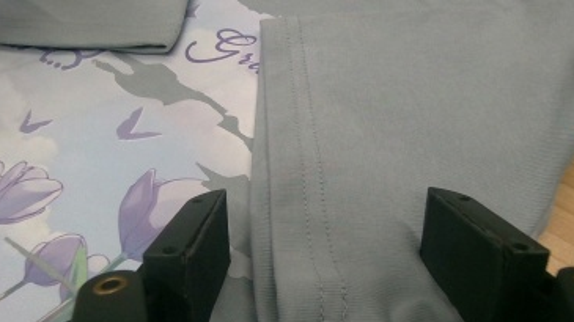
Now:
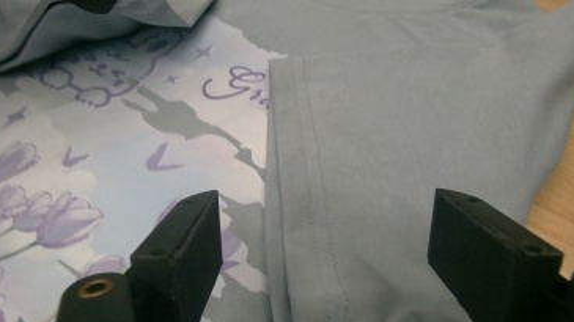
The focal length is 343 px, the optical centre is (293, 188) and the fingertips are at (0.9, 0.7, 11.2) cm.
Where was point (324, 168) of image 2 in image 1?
[320, 138]
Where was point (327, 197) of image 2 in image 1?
[323, 169]
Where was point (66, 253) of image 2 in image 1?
[16, 230]
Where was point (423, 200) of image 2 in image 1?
[433, 175]
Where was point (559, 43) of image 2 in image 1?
out of view
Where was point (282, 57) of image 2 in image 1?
[275, 18]
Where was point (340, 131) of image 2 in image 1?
[339, 97]
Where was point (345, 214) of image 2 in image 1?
[343, 189]
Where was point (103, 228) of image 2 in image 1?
[61, 202]
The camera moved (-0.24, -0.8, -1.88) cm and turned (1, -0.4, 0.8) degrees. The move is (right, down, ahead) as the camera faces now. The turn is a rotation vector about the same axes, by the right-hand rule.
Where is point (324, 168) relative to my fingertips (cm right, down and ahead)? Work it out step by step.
In image 1: (320, 138)
Lens distortion: small
With the camera's turn undone = (320, 138) rotated by (-1, 0.4, -0.8) degrees = (322, 144)
Disparity in y = 144 - 168 = -24 px
Pixels from centre = 144 - 188 = -44 px
Depth = (focal length × move down - pixels from centre × move ahead) / disparity = (343 × (-0.8) - (-44) × (-1.88)) / (-24) = (-274.4 - 82.72) / (-24) = -357.12 / (-24) = 14.9 cm
Right of the camera = (x - centre x) × depth / focal length = (324 - 293) × 14.9 / 343 = 1.3 cm
Down from the camera = (y - centre y) × depth / focal length = (168 - 188) × 14.9 / 343 = -0.9 cm
Offset = (right, down, depth) - fingertips = (1.3, -0.9, 14.9) - (0.9, 0.7, 11.2) = (0.4, -1.6, 3.7) cm
If I closed now, would that point be between the fingertips? no
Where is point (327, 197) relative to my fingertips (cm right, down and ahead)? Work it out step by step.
In image 1: (323, 169)
Lens distortion: small
With the camera's turn undone = (323, 169) rotated by (-1, 0.4, -0.8) degrees = (325, 175)
Disparity in y = 175 - 197 = -22 px
Pixels from centre = 175 - 188 = -13 px
Depth = (focal length × move down - pixels from centre × move ahead) / disparity = (343 × (-0.8) - (-13) × (-1.88)) / (-22) = (-274.4 - 24.44) / (-22) = -298.84 / (-22) = 13.6 cm
Right of the camera = (x - centre x) × depth / focal length = (327 - 293) × 13.6 / 343 = 1.3 cm
Down from the camera = (y - centre y) × depth / focal length = (197 - 188) × 13.6 / 343 = 0.4 cm
Offset = (right, down, depth) - fingertips = (1.3, 0.4, 13.6) - (0.9, 0.7, 11.2) = (0.4, -0.3, 2.4) cm
If I closed now, would that point be between the fingertips? no
